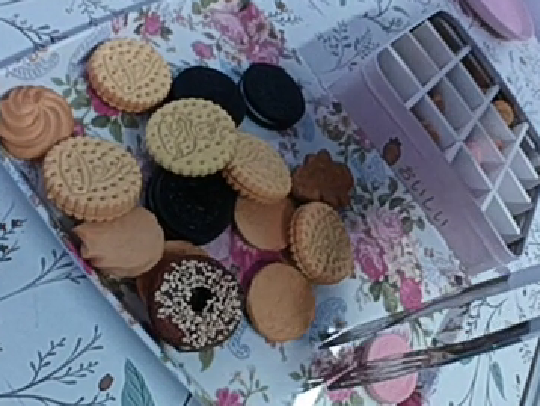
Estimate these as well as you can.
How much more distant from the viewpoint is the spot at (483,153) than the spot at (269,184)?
116 mm.

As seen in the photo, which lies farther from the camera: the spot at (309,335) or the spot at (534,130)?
The spot at (534,130).

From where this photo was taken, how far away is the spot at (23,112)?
223 mm.

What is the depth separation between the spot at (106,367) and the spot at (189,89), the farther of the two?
68 mm.

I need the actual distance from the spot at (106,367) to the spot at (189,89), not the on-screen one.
157 mm.

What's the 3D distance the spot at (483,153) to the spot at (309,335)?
219 mm.

